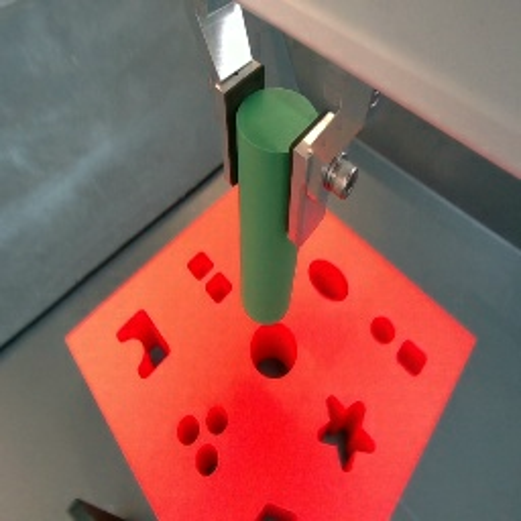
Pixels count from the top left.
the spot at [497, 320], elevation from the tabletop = 0 millimetres
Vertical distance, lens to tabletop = 273 millimetres
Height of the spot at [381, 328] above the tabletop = 41 millimetres
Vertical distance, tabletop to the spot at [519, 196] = 39 millimetres
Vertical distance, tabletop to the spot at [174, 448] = 50 millimetres
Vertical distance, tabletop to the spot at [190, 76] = 63 millimetres
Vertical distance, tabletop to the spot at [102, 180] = 43 millimetres
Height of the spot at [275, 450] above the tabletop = 50 millimetres
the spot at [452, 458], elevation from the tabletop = 0 millimetres
